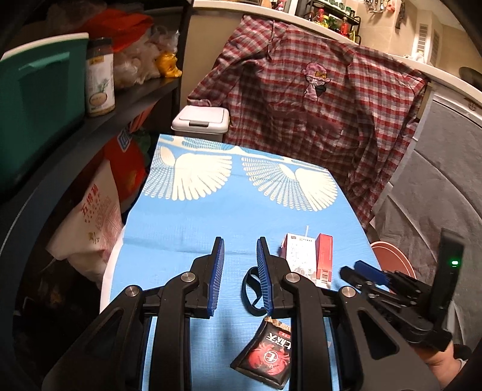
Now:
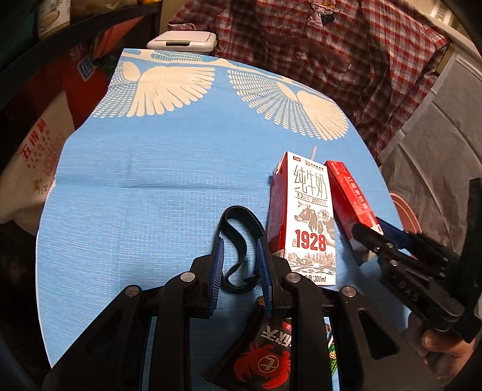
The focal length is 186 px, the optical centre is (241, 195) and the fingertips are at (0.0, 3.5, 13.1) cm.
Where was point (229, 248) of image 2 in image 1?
[252, 291]
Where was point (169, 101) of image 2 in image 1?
[201, 188]
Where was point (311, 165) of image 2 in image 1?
[303, 240]
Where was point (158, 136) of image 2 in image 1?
[198, 217]
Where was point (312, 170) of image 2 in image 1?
[304, 243]
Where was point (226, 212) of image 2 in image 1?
[250, 270]
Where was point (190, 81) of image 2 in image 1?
[214, 169]
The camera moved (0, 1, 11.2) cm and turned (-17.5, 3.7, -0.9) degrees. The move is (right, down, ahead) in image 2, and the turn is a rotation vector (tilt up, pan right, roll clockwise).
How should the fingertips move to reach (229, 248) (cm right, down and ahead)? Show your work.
Match in image 1: (252, 291)
Lens distortion: too large to triangulate
Depth ≈ 14.7 cm
Right of the camera = (x - centre x) × depth / focal length = (229 - 241) × 14.7 / 186 = -0.9 cm
Down from the camera = (y - centre y) × depth / focal length = (248 - 195) × 14.7 / 186 = 4.2 cm
From the fingertips = (right, down, depth) - fingertips = (-0.9, 4.2, 14.7) - (0.0, 3.5, 13.1) = (-0.9, 0.7, 1.6) cm
Between the fingers? maybe
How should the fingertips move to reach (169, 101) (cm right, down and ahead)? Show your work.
Match in image 1: (201, 188)
Lens distortion: too large to triangulate
Depth ≈ 22.3 cm
Right of the camera ≈ -10.1 cm
Down from the camera ≈ -13.2 cm
From the fingertips = (right, down, depth) - fingertips = (-10.1, -13.2, 22.3) - (0.0, 3.5, 13.1) = (-10.1, -16.7, 9.2) cm
Between the fingers? no
